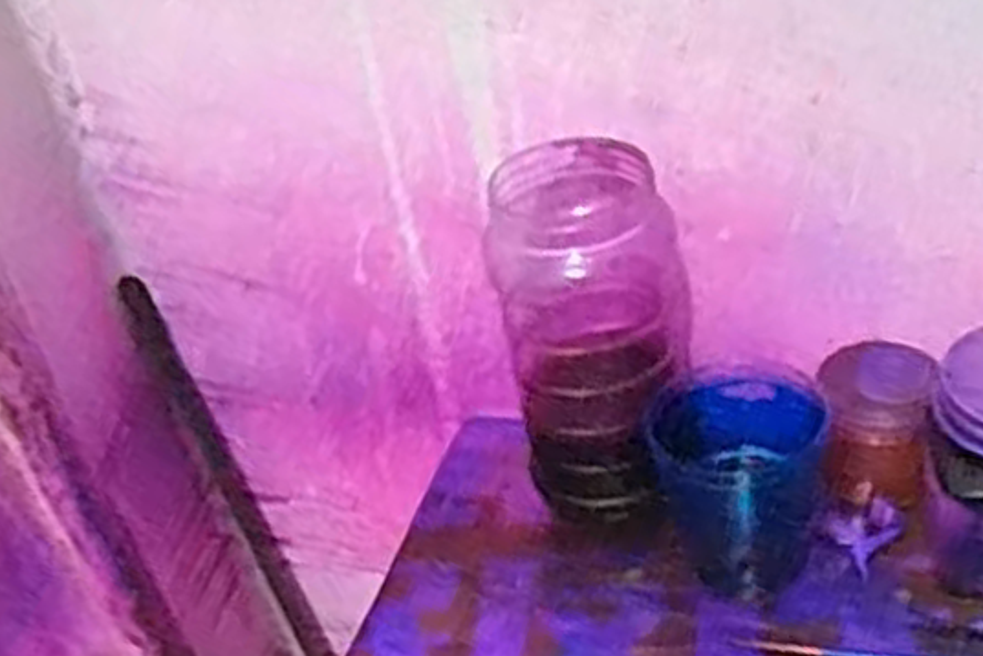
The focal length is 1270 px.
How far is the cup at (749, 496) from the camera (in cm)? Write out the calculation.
Opposite edges: (740, 365), (740, 599)
Physical size ≈ 10.2 cm
Size in pixels = 599 − 365 = 234 px
Distance from the camera = focal length × physical size / size in pixels = 1270 × 10.2 / 234 = 55.4 cm
